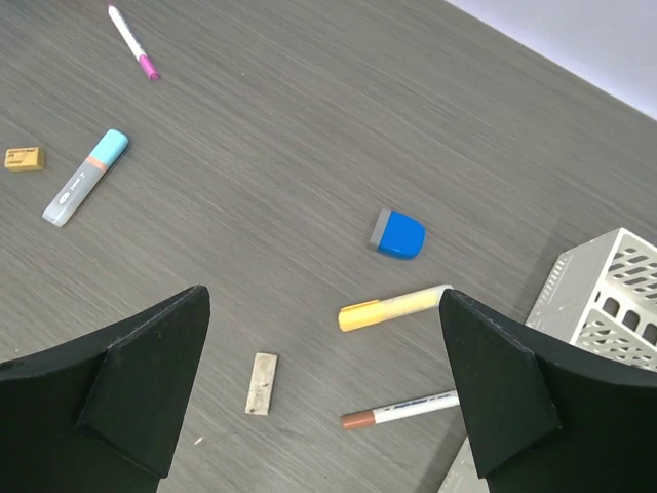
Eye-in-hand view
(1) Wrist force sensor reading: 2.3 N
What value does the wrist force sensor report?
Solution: The wrist force sensor reports 2.3 N.
(2) What depth does the camera see pixel (503, 21) at? (in centimetres)
Solution: Approx. 52.9 cm.
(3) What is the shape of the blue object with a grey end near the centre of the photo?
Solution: It is a short, chunky block with a rounded blue end and a flat grey end.
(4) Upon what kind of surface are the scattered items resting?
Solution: A grey, wood-grained surface
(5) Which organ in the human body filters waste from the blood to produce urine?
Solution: The kidney
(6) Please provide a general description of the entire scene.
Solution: Several markers and small block-shaped items are spread out across a grey, wood-grained surface. A white container with slotted openings stands at the right, and two dark gripper fingers extend into view from the lower corners.
(7) What's the range from the camera to pixel (407, 355)? (in centimetres)
Solution: Approx. 39.5 cm.
(8) Guess how far the yellow marker at (395, 307) is from the lens. (in centimetres)
Solution: Approx. 38.9 cm.
(9) how far away is pixel (445, 45) from the camera in this shot
(in centimetres)
Solution: Approx. 51.9 cm.
